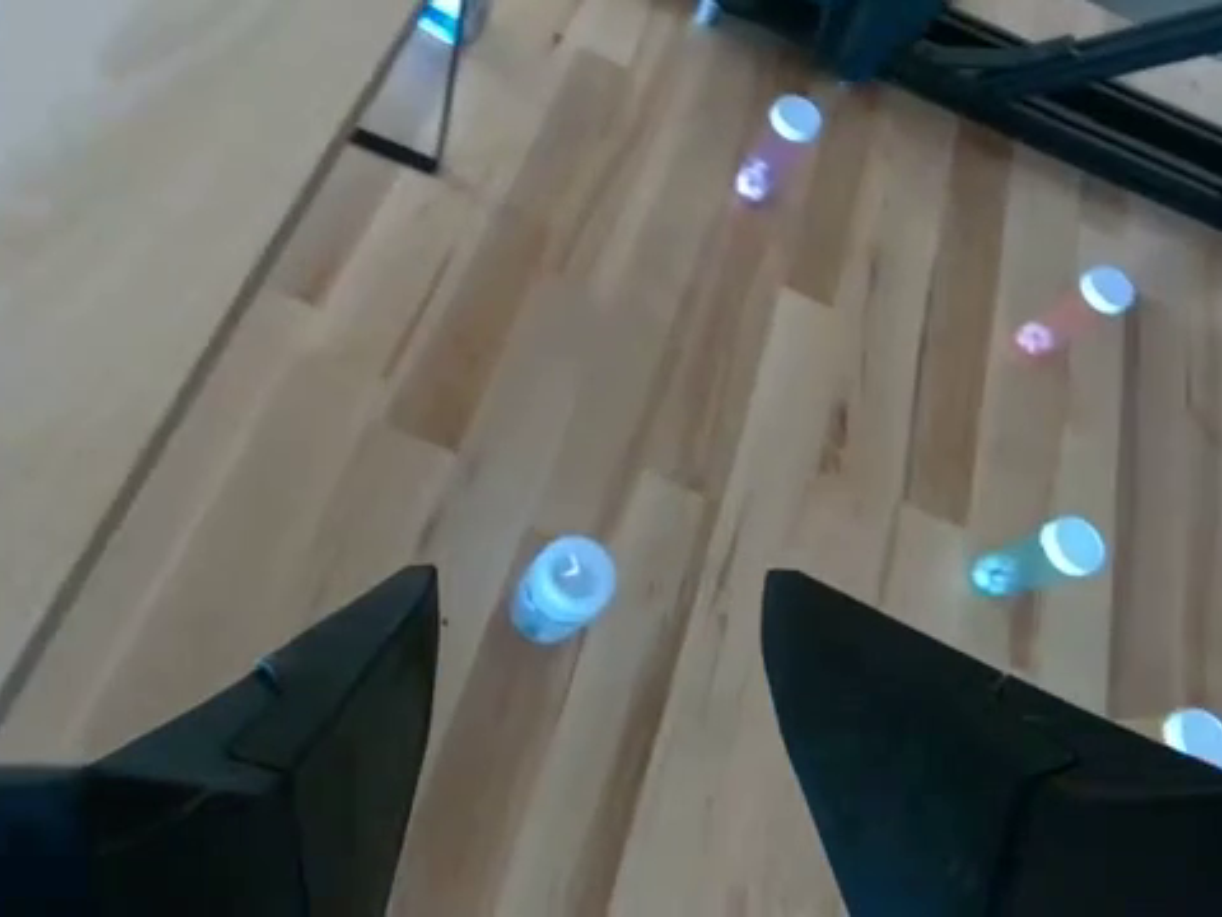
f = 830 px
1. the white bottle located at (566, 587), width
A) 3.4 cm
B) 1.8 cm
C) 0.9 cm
A
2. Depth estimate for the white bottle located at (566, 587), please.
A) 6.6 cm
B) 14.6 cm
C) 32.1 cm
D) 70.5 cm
C
